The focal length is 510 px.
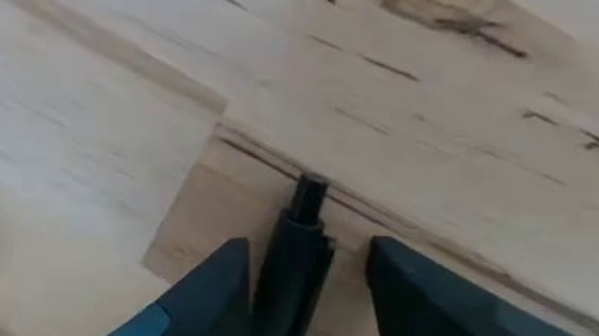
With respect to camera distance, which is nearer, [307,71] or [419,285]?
[419,285]

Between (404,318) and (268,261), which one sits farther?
(268,261)

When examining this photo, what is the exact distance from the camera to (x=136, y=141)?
0.356 ft

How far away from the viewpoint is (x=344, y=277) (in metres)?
0.11

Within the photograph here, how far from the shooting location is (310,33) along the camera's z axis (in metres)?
0.10

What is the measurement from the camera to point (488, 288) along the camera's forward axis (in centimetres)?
11.1

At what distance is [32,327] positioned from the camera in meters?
0.12

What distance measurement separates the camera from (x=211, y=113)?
0.11m

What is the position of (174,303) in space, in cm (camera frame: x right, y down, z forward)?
(-1.8, 2.0, 7.2)

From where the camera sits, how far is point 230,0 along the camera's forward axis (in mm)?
101

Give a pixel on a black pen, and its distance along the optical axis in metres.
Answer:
[297,264], 0.106 metres

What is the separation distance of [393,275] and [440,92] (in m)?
0.04

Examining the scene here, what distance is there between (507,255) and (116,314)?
0.294 ft

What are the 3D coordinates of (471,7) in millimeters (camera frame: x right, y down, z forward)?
(33, -31, 99)

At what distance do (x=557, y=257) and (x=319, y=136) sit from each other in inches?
2.21

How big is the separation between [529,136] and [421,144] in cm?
2.1

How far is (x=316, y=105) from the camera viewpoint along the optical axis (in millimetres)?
105
